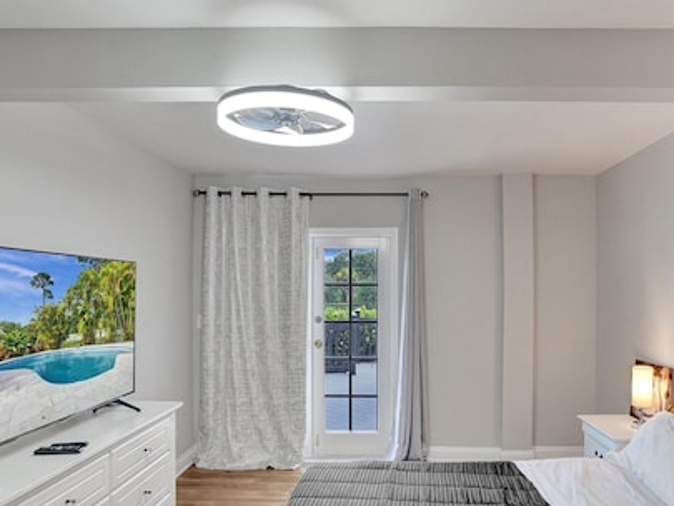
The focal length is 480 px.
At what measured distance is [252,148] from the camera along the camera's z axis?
3610 mm

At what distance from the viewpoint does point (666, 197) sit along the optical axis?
2.91 metres

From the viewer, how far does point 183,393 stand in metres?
4.22

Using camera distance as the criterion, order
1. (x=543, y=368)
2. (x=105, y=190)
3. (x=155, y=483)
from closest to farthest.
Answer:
1. (x=155, y=483)
2. (x=105, y=190)
3. (x=543, y=368)

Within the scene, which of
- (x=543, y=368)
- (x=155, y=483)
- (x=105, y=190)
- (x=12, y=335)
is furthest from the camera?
(x=543, y=368)

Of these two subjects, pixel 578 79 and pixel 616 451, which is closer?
pixel 578 79

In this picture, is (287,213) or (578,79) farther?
(287,213)

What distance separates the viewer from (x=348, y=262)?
14.4ft

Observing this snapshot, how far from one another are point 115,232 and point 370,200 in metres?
2.00

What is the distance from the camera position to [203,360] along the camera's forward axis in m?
4.29

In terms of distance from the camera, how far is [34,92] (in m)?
2.16

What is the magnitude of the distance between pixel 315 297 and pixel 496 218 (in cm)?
175

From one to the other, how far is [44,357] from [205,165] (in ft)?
7.20

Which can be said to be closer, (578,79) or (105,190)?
(578,79)

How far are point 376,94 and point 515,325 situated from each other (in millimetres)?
2658

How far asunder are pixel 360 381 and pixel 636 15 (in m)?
3.39

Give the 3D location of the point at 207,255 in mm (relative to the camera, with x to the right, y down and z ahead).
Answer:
(-1085, 35, 4348)

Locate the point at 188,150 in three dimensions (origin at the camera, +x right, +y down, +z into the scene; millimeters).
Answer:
(-1043, -727, 3733)

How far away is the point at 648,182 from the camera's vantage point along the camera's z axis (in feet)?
10.3

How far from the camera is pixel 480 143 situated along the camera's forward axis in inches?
130

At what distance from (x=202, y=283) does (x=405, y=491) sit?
2777 millimetres

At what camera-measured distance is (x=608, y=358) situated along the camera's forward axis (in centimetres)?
368

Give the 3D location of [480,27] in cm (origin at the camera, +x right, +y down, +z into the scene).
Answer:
(57, -88, 191)
